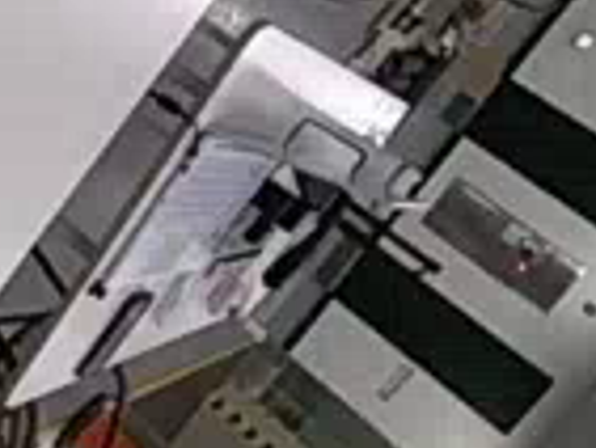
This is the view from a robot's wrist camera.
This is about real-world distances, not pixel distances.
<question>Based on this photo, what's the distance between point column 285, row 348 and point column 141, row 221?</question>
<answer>That's roughly 9.488 m.</answer>
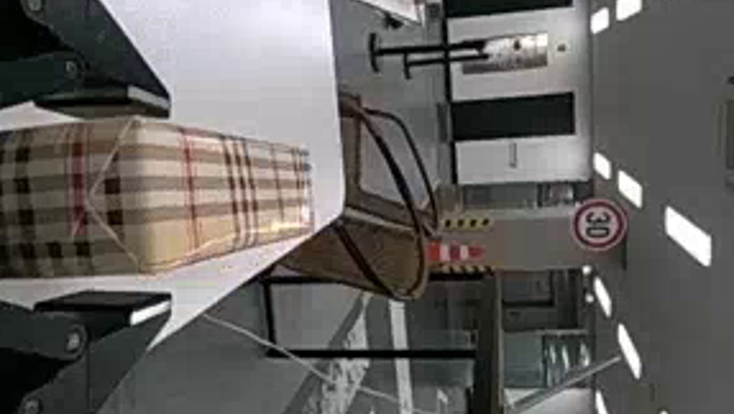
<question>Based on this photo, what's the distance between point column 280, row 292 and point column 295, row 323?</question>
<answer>That's roughly 0.229 m.</answer>
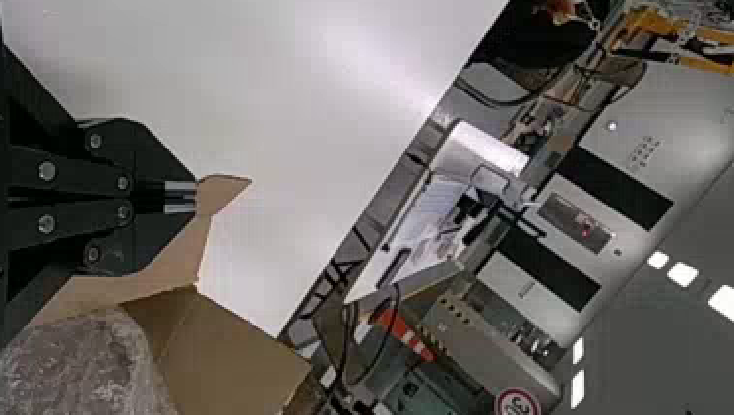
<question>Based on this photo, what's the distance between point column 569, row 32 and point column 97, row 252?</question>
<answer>That's roughly 1.467 m.</answer>
